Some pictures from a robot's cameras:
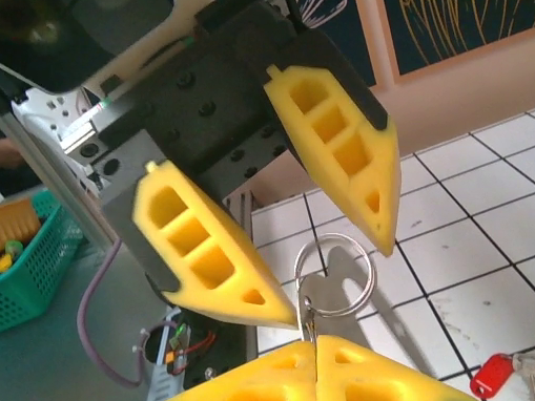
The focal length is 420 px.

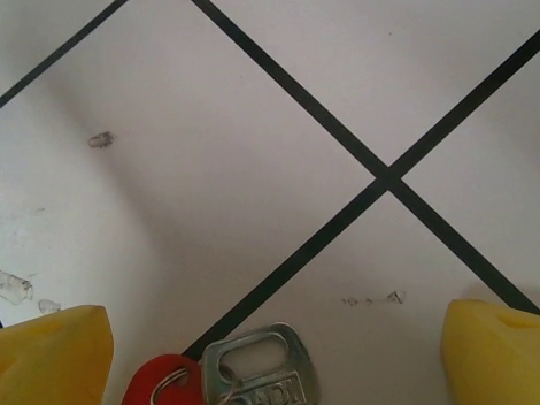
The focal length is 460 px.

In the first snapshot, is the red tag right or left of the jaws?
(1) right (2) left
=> 1
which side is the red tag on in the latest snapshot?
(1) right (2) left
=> 2
